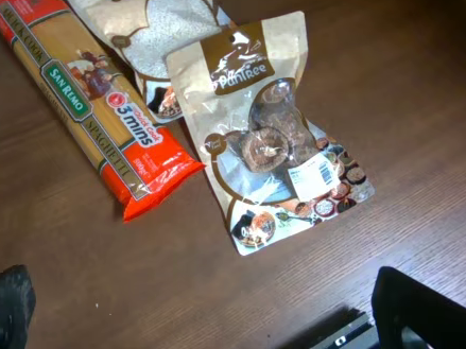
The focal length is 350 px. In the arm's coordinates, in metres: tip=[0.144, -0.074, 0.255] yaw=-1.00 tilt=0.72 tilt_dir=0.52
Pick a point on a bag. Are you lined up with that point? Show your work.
Bag: pixel (288, 179)
Going straight down, the gripper lands at: (192, 268)
Offset right in the picture ~ 0.101 m
Offset up in the picture ~ 0.092 m
Picture right, in the arm's axes = (cos(yaw), sin(yaw)) = (cos(-1.00), sin(-1.00)) = (0.540, -0.841)
Picture up, in the arm's axes = (-sin(yaw), cos(yaw)) = (0.841, 0.540)
Move = offset right * picture right + offset up * picture up = 0.101 * (0.540, -0.841) + 0.092 * (0.841, 0.540) = (0.132, -0.035) m
Target = tip + move = (0.144, -0.074) + (0.132, -0.035) = (0.276, -0.109) m
Length of the move = sqrt(0.132**2 + (-0.035)**2) = 0.137 m
Lined up (within 0.02 m)? 0.137 >= 0.02, so no
